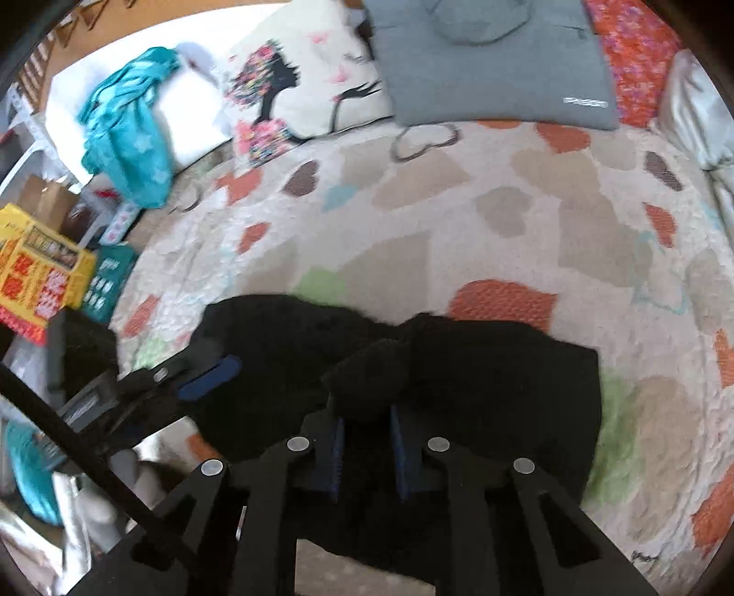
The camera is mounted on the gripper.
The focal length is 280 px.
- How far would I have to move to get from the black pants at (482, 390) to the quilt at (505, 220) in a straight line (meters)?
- 0.171m
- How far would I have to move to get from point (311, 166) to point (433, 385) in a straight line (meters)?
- 0.411m
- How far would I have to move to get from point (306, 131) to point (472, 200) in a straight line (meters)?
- 0.348m
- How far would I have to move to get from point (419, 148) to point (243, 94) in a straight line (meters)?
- 0.383m
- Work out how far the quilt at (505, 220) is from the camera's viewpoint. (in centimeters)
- 23.3cm
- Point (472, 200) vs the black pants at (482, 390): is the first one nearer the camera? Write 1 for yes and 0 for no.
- 0
